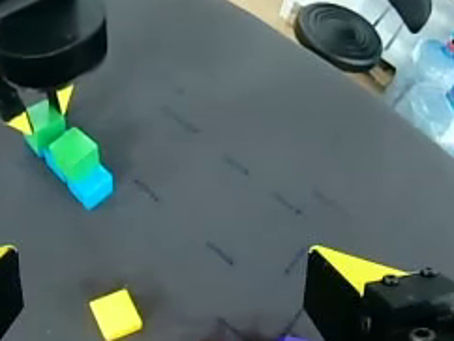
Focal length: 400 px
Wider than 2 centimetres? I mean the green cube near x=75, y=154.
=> Yes.
